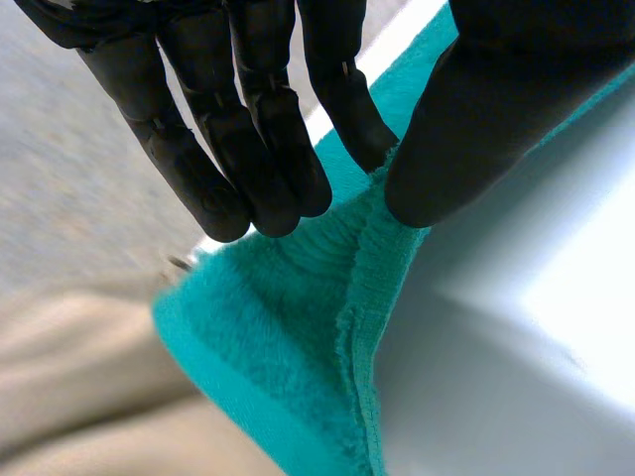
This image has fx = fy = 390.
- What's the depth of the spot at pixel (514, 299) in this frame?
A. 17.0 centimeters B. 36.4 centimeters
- A
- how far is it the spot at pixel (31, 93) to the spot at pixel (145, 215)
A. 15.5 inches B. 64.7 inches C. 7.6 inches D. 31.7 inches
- C
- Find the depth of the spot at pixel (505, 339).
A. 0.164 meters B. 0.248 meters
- A
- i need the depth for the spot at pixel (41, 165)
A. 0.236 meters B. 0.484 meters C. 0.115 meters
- B
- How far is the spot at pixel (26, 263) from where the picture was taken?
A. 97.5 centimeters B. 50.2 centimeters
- B
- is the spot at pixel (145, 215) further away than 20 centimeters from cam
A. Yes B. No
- A
